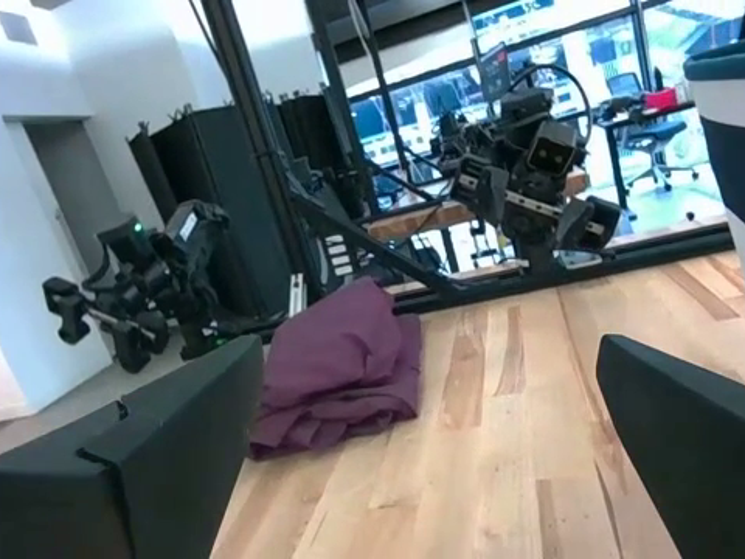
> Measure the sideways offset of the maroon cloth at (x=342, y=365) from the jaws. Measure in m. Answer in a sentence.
The TCP must translate sideways to align with the maroon cloth at (x=342, y=365), by 0.065m left.
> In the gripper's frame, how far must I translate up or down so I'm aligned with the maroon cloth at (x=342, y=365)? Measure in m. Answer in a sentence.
The up/down move of the end effector in its own frame that lines it up with the maroon cloth at (x=342, y=365) is 0.198m down.
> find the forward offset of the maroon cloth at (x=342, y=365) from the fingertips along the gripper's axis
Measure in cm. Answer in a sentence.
The fingertips would draw even with the maroon cloth at (x=342, y=365) after a forward move of 34.1cm.
